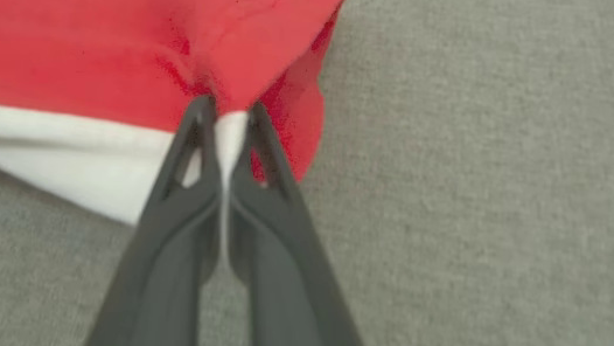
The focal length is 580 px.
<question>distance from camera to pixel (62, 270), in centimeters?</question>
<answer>approximately 17.4cm</answer>
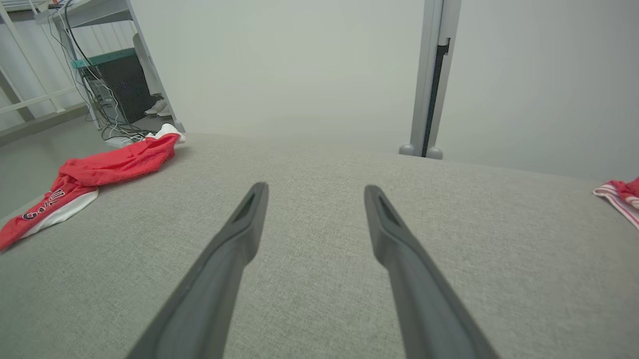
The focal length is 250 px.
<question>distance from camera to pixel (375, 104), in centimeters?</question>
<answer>approximately 64.8cm</answer>
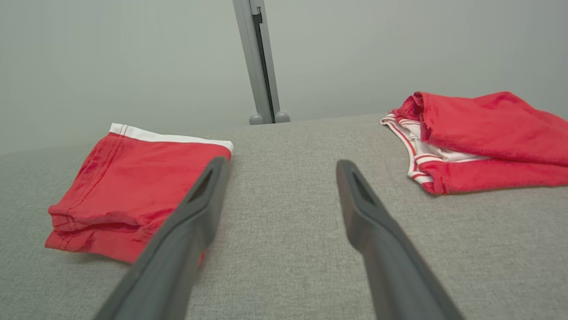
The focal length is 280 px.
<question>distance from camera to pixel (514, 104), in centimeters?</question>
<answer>approximately 33.7cm</answer>
